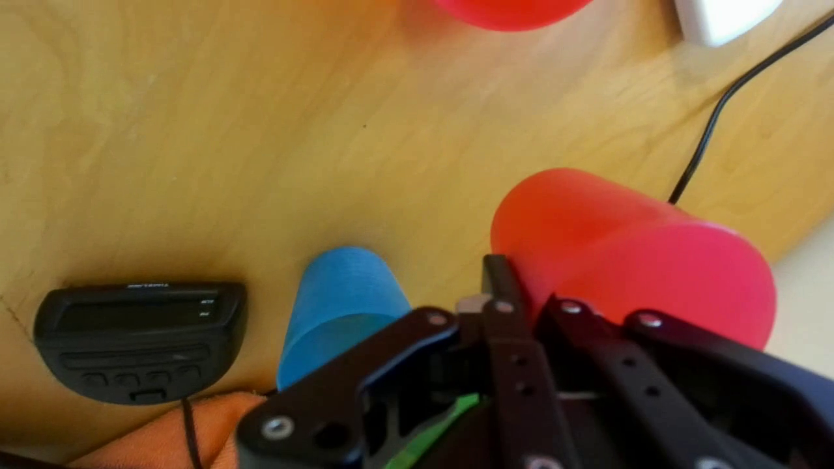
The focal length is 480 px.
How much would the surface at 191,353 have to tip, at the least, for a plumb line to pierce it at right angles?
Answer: 7°
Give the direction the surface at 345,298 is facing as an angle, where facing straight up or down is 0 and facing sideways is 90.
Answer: 81°
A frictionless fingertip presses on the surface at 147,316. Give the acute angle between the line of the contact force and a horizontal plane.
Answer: 12°
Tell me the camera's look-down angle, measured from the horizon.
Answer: 60°
